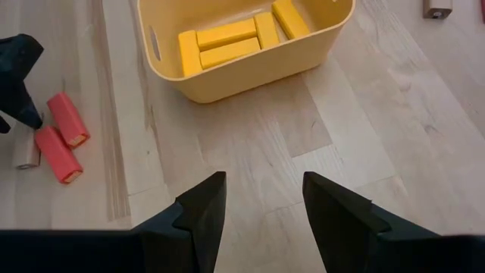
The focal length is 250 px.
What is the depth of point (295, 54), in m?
0.239
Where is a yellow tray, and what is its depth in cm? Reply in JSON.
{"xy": [169, 16], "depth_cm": 29.7}
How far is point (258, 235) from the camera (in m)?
0.240
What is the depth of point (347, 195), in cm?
8.0
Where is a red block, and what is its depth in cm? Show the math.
Location: (66, 167)
Endpoints: (48, 160), (67, 147)
Size in pixels = √((67 - 48)² + (160 - 147)²) = 23 px
True size ≈ 2.6 cm
Depth = focal length · true size / size in pixels = 250 · 2.6 / 23 = 28.3 cm
